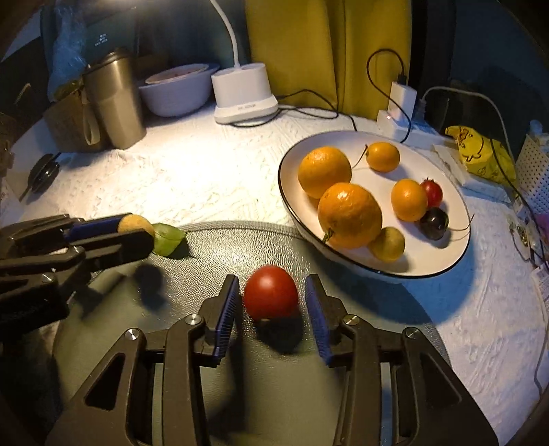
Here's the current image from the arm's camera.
**Does dragging the white bowl near (175, 94) leftward take it away from the middle of the image?**
Yes.

**If a function returns true when its first argument is nearer the camera, does `check(the red tomato near (270, 292), the steel tumbler)` return true?**
Yes.

**If you walked around to the far side and faced the camera, would the red tomato near (270, 292) be on your left or right relative to the green leaf?**
Left.

**If the red tomato near (270, 292) and the green leaf swapped places, which one would move leftward in the picture, the green leaf or the red tomato near (270, 292)?**
The red tomato.

